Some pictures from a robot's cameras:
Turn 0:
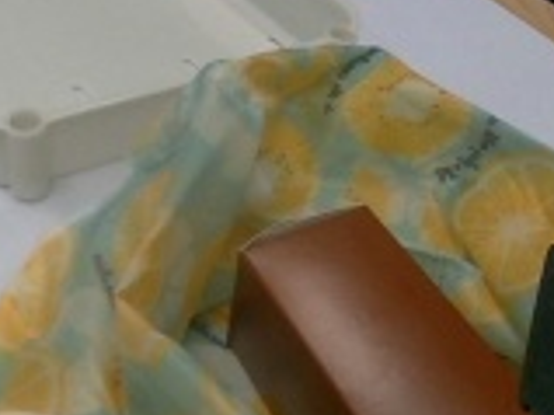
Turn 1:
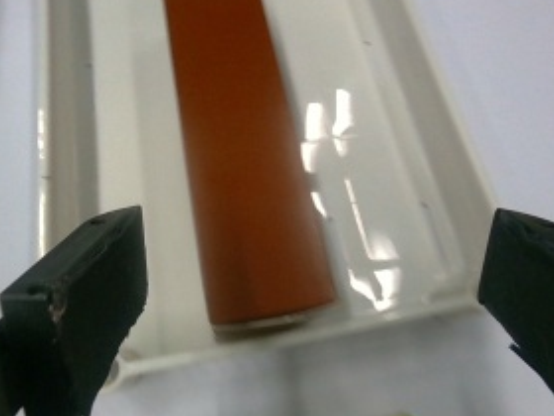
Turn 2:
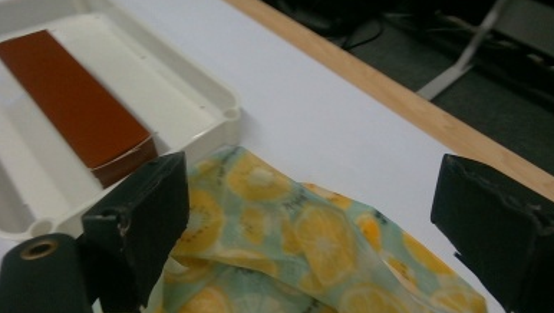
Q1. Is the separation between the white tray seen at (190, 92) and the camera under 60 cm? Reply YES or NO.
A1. YES

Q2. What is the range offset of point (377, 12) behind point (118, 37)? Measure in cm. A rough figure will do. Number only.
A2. 140

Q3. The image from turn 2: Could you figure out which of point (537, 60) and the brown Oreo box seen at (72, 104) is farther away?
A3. point (537, 60)

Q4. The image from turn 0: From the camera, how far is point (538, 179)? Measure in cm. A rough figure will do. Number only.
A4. 27

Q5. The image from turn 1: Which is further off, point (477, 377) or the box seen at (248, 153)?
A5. point (477, 377)

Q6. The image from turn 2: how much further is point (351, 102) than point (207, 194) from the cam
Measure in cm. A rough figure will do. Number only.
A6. 14

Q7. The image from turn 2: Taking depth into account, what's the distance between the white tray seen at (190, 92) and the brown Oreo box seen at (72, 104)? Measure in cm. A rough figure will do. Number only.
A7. 12

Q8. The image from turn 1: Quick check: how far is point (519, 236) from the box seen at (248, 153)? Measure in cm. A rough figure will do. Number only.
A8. 12

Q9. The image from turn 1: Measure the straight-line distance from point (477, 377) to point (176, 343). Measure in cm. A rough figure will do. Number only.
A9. 15

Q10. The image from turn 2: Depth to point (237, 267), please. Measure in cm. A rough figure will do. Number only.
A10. 23

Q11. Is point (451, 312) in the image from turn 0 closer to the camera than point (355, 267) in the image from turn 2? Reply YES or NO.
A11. NO

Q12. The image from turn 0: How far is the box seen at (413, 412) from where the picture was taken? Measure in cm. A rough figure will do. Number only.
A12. 20

